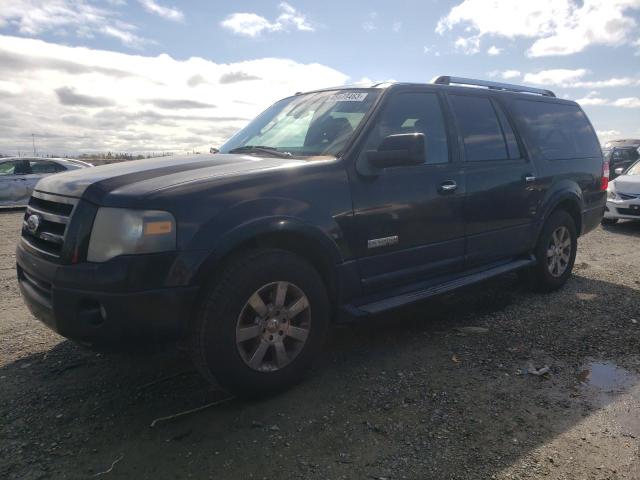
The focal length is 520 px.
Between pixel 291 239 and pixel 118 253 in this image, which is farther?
pixel 291 239

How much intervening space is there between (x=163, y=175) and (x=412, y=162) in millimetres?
1594

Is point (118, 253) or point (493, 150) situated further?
point (493, 150)

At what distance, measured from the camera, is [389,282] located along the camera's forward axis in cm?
365

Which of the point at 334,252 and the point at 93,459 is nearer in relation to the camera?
the point at 93,459

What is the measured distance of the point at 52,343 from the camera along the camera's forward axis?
3850 mm

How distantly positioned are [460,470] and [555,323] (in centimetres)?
246

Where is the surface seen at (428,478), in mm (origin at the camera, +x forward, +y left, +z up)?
(2324, -489, -1076)

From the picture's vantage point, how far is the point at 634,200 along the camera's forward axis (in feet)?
31.4

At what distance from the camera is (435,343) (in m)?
3.95

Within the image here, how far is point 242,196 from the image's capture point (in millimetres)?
2885

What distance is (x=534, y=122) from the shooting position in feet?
16.8

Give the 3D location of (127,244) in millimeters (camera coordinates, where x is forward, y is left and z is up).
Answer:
(2605, 973, -23)

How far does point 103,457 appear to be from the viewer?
2496mm

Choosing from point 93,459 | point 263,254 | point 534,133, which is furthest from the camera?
point 534,133

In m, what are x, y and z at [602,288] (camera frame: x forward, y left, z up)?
(5.50, -3.01, -0.52)

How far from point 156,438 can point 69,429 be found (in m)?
0.49

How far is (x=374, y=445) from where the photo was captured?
258 cm

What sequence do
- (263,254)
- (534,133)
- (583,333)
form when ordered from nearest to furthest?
(263,254) → (583,333) → (534,133)

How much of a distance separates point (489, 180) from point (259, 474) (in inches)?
122

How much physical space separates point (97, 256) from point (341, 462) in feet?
5.23

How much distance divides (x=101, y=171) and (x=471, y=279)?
2.93 metres

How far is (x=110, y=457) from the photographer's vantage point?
2.50 meters
